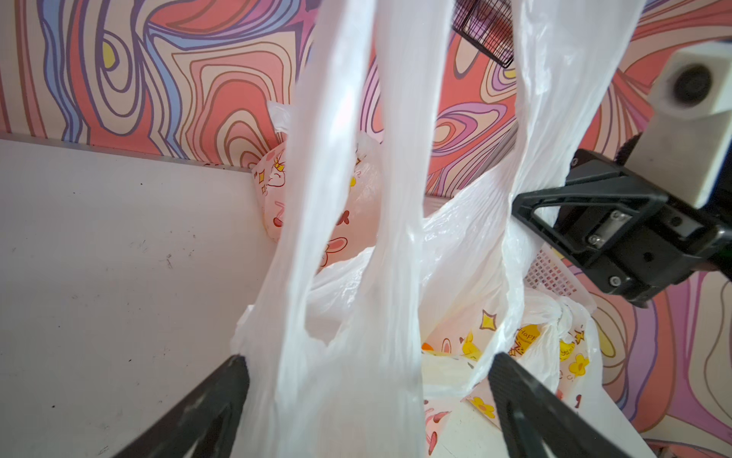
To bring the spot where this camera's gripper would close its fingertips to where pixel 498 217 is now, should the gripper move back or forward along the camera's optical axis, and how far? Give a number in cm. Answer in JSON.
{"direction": "forward", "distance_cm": 8.5}

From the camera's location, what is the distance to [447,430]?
0.353 meters

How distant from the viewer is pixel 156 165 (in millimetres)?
435

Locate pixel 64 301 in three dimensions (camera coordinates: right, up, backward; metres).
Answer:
(-0.317, -0.075, -0.267)

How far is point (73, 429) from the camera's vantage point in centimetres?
21.6

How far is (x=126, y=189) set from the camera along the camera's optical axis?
0.383 m

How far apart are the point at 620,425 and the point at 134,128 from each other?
1.046 metres

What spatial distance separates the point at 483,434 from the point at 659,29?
0.870 m

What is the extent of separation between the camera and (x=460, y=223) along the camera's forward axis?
0.599 ft

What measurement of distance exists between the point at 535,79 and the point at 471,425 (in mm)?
423

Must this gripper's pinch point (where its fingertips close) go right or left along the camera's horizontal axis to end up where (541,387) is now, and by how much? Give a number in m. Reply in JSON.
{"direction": "right", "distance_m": 0.052}

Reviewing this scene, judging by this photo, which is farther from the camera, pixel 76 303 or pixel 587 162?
pixel 76 303

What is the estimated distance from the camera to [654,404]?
21.58 inches

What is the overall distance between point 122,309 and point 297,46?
17.58 inches

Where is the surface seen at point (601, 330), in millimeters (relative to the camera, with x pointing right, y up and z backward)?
(570, -240, -621)

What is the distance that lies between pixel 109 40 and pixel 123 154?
0.531ft

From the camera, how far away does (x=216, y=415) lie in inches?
3.04

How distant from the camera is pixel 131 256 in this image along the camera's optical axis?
0.325 meters

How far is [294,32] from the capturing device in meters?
0.438

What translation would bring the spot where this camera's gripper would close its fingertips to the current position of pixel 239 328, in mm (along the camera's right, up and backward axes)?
(-52, 11, -9)

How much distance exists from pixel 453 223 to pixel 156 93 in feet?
1.665

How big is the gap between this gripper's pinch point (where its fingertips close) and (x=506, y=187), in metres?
0.145

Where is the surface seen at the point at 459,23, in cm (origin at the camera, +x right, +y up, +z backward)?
(17.9, 36.6, -49.7)

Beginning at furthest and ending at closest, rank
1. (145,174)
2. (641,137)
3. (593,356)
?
(145,174), (593,356), (641,137)

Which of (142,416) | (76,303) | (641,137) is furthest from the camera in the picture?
(76,303)

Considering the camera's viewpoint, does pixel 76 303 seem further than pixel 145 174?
No
